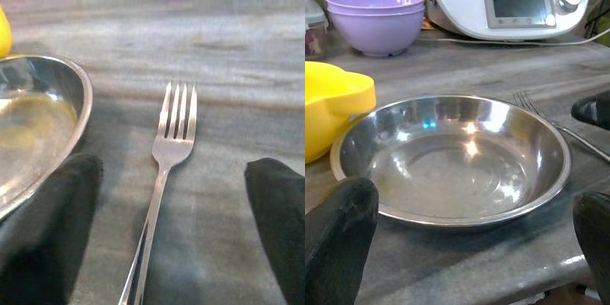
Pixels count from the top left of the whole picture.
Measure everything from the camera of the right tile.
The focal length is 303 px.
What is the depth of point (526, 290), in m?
0.163
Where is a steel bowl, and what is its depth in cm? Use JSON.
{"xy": [452, 160], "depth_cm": 24.0}
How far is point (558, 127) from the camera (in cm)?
28.7
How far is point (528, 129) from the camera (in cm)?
24.2
